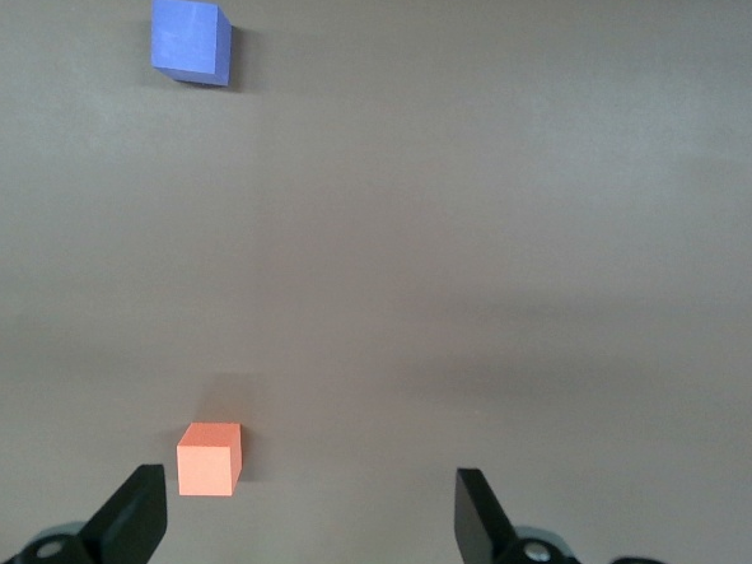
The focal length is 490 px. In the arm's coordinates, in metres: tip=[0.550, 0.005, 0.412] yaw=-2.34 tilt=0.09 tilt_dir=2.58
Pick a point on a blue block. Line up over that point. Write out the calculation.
Blue block: pixel (190, 49)
Where the gripper would land: (328, 278)
Offset right in the image ≈ -0.124 m
Offset up in the image ≈ 0.229 m
Image right, in the arm's axes = (cos(yaw), sin(yaw)) = (cos(-2.34), sin(-2.34)) = (-0.696, -0.718)
Image up, in the arm's axes = (-sin(yaw), cos(yaw)) = (0.718, -0.696)
Move = offset right × image right + offset up × image up = -0.124 × (-0.696, -0.718) + 0.229 × (0.718, -0.696) = (0.251, -0.070) m
Goal = tip + move = (0.550, 0.005) + (0.251, -0.070) = (0.801, -0.065) m
Distance to move = √(0.251² + (-0.070)²) = 0.261 m
Lined up before moving (within 0.02 m)? 0.261 ≥ 0.02, so no
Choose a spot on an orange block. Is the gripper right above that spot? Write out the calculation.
Orange block: pixel (210, 461)
Where the gripper would land: (328, 278)
Offset right in the image ≈ -0.136 m
Offset up in the image ≈ -0.199 m
Image right, in the arm's axes = (cos(yaw), sin(yaw)) = (cos(-2.34), sin(-2.34)) = (-0.696, -0.718)
Image up, in the arm's axes = (-sin(yaw), cos(yaw)) = (0.718, -0.696)
Move = offset right × image right + offset up × image up = -0.136 × (-0.696, -0.718) + (-0.199) × (0.718, -0.696) = (-0.048, 0.236) m
Goal = tip + move = (0.550, 0.005) + (-0.048, 0.236) = (0.502, 0.241) m
Distance to move = √((-0.048)² + 0.236²) = 0.241 m
Lined up (within 0.02 m)? 0.241 ≥ 0.02, so no
